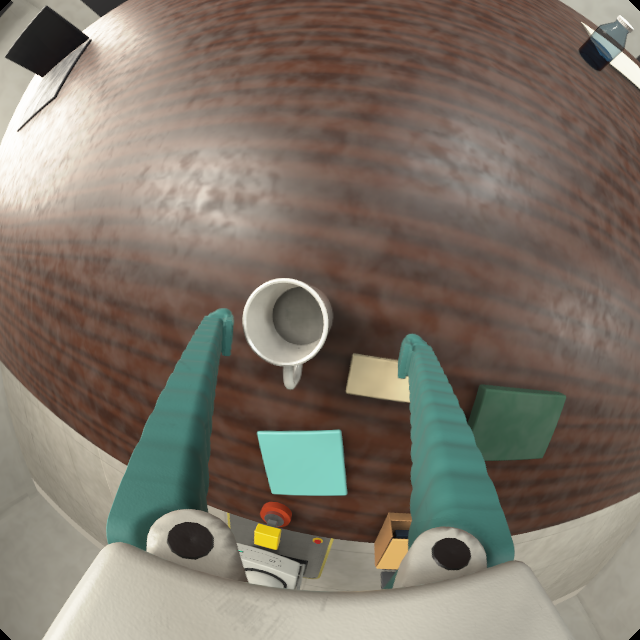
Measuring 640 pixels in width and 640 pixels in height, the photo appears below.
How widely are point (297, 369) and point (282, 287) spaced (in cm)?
10.4

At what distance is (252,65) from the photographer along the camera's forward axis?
12.93 inches

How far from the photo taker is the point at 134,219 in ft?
1.254

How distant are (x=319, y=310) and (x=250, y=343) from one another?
0.112 metres

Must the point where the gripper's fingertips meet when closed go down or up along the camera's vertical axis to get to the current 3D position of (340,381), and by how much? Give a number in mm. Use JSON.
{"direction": "down", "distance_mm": 60}

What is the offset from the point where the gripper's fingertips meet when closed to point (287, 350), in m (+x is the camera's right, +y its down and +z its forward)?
(-0.036, 0.013, 0.021)

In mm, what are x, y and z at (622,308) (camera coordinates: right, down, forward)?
(596, -23, 281)

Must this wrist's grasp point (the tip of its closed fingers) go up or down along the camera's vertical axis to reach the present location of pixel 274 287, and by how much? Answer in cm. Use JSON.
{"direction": "up", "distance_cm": 6.0}

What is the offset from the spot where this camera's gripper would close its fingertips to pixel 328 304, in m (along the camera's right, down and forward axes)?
(0.013, -0.043, 0.014)

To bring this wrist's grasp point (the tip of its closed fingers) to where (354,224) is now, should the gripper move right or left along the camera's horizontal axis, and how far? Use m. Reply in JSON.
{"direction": "right", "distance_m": 0.049}

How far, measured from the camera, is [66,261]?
0.419m

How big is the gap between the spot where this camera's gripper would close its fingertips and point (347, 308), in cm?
7.5

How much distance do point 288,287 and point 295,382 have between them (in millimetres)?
117

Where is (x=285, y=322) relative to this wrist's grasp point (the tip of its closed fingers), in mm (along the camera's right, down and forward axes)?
(-43, -21, 56)

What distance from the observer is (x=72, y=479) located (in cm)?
162.4

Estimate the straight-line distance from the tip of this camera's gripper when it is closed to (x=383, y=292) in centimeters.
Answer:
11.4

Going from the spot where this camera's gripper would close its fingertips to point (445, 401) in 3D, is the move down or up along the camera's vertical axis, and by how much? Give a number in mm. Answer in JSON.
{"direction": "down", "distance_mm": 20}

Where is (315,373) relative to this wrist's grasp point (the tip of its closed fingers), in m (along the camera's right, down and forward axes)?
(-0.003, 0.050, 0.063)

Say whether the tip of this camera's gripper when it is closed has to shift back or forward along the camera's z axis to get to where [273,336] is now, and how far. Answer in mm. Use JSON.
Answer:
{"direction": "forward", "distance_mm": 37}

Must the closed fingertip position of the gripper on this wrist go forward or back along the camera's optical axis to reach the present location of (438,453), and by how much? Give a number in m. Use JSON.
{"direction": "back", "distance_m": 0.219}
